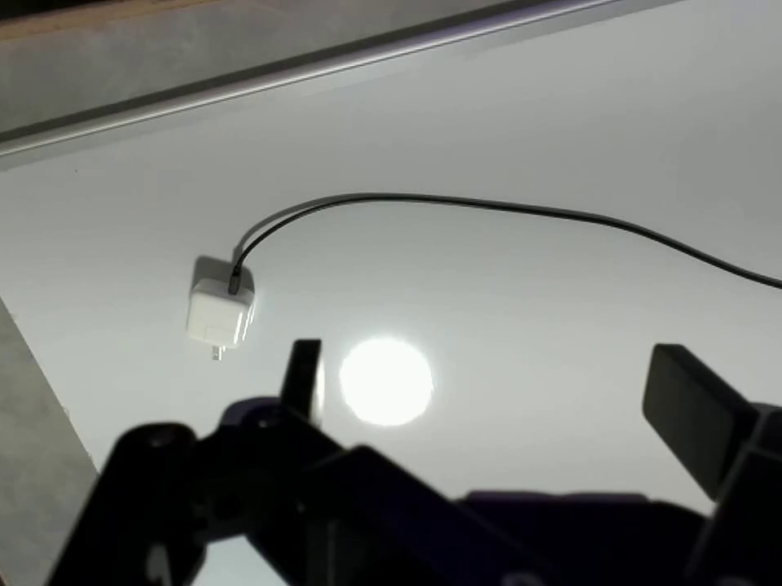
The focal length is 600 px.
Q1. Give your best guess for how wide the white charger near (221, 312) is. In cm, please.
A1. About 4.6 centimetres across.

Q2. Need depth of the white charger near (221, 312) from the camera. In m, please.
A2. The depth is 0.458 metres.

